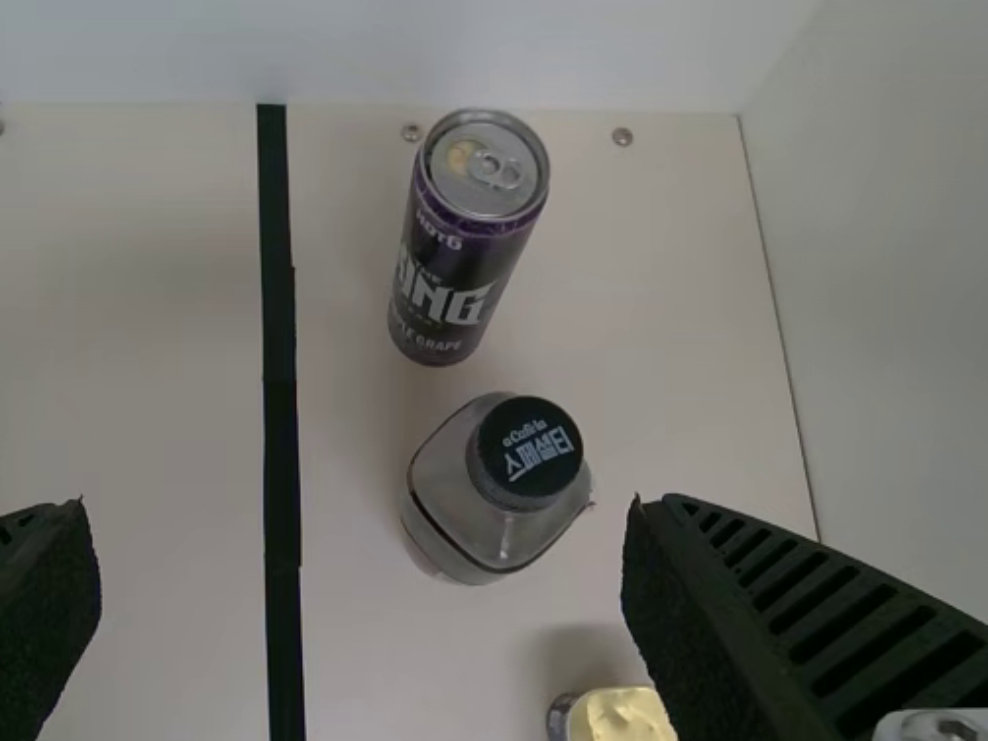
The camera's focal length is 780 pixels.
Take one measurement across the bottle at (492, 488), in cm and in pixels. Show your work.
True size ≈ 6.4 cm
Endpoints: (436, 432), (550, 546)
Apparent size = √((550 - 436)² + (546 - 432)²) = 161 px
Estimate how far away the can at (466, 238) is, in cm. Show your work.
True size ≈ 5.4 cm
Endpoints: (402, 227), (522, 248)
Apparent size = √((522 - 402)² + (248 - 227)²) = 122 px
Depth = focal length × true size / apparent size = 780 × 5.4 / 122 = 34.5 cm
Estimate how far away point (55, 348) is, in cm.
43.2
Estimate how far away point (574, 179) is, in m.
0.496
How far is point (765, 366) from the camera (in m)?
0.477
